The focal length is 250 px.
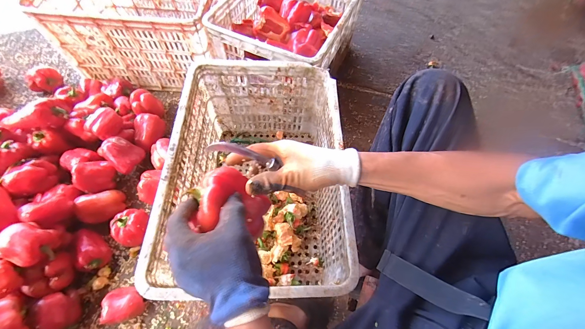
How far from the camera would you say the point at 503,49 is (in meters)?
0.917

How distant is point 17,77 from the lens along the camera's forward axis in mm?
902

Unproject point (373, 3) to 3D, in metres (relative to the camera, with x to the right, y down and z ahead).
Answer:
(0.307, -0.614, 0.958)

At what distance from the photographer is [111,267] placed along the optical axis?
645 mm

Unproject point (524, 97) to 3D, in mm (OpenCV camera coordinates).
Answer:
(810, -233, 880)

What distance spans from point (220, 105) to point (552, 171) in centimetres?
69.6

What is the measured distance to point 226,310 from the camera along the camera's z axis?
257 millimetres

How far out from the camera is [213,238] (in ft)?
0.923

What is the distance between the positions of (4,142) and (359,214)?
91.3 cm

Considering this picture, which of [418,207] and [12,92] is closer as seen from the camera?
[418,207]

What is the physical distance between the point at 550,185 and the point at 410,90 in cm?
22.2

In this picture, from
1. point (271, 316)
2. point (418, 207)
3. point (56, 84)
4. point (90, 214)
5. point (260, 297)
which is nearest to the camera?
point (260, 297)

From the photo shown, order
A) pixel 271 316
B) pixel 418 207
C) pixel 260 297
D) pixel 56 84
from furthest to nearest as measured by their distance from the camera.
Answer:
pixel 56 84, pixel 271 316, pixel 418 207, pixel 260 297

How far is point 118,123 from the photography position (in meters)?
0.727

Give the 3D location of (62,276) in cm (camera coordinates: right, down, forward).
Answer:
(-52.0, 25.4, 56.9)

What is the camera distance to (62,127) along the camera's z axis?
2.450 ft

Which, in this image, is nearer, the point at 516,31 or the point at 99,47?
the point at 99,47

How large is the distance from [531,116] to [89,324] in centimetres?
148.0

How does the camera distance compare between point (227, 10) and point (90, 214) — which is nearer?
point (90, 214)

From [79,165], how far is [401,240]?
0.788m

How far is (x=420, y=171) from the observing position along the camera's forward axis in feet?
1.106

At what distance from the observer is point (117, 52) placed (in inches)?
30.44

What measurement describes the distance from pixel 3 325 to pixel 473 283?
0.812 metres
